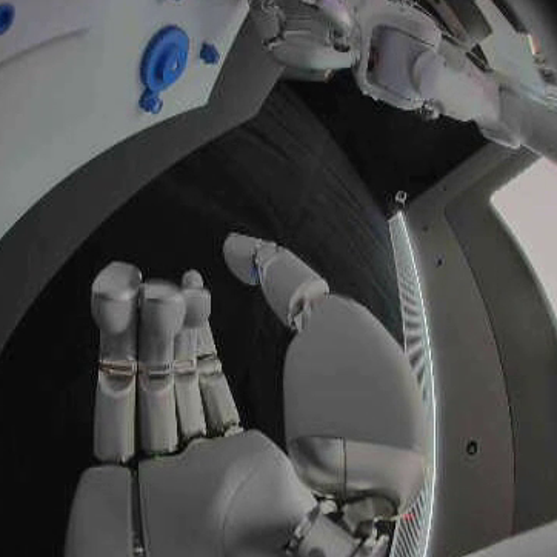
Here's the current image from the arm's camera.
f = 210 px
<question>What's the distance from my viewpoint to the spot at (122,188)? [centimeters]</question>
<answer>Close to 24.7 centimeters.</answer>
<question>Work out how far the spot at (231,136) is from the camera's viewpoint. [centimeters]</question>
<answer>Close to 114.7 centimeters.</answer>
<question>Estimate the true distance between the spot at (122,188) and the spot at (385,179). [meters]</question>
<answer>~3.146 meters</answer>
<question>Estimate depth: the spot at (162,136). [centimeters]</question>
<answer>Estimated at 26.9 centimeters.</answer>
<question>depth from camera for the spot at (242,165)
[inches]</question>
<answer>It's roughly 44.2 inches from the lens.</answer>
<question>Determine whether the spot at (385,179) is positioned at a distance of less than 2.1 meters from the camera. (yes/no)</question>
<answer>No.</answer>
